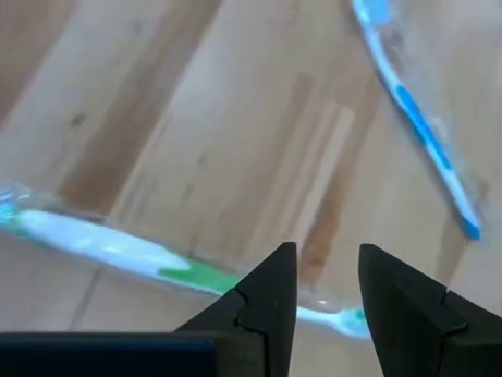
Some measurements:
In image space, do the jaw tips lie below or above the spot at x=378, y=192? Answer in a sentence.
The jaw tips appear below the spot at x=378, y=192 in the image.
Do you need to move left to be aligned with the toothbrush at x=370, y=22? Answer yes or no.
No.
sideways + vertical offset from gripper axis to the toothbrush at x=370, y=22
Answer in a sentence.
To line the gripper up with the toothbrush at x=370, y=22 in its own frame, it should move 33 mm right and 82 mm up.
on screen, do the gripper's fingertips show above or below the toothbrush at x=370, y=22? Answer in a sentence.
In the shot, the gripper's fingertips are below the toothbrush at x=370, y=22.
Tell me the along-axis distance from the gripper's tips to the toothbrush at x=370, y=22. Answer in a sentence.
Along the tool axis, the toothbrush at x=370, y=22 sits beyond the tool tip by 127 mm.
